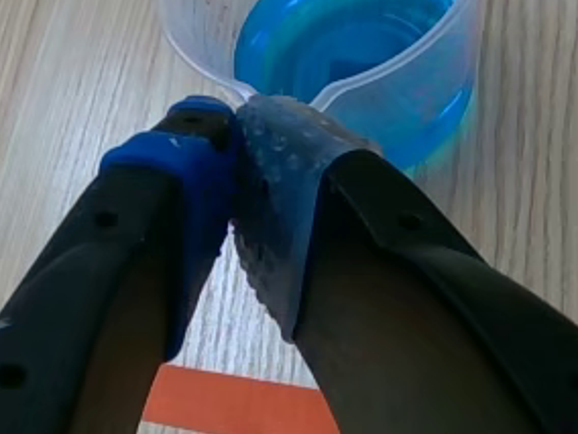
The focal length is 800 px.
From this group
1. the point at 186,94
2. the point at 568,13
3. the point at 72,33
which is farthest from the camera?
the point at 72,33

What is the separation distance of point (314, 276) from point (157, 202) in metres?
0.026

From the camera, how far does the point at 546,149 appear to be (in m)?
0.275

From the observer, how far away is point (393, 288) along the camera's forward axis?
91 mm

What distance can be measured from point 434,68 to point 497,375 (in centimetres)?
15.1

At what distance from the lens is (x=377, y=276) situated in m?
0.094

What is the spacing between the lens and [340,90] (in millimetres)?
199

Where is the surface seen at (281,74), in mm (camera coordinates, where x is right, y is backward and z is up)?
(-3, -282, 50)

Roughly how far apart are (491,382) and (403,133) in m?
0.178

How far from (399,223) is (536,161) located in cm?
19.0

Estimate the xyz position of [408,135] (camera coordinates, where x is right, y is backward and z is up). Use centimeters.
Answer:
(3.5, -25.0, 2.5)

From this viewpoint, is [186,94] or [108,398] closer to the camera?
[108,398]

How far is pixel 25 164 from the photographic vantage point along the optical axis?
0.327 meters

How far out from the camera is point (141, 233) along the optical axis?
9.0 centimetres

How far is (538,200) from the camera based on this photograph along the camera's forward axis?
0.884 ft

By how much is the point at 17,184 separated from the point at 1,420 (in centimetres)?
27.7

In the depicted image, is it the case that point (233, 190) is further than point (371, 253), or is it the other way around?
point (233, 190)

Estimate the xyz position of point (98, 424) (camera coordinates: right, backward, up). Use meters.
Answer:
(-0.018, -0.077, -0.020)

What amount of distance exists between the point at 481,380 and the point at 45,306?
41 millimetres

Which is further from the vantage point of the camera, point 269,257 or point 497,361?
point 269,257

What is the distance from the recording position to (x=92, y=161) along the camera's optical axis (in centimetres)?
31.8

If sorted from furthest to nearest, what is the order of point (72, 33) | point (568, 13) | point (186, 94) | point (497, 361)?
1. point (72, 33)
2. point (186, 94)
3. point (568, 13)
4. point (497, 361)

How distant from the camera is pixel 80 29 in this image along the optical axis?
0.345 meters
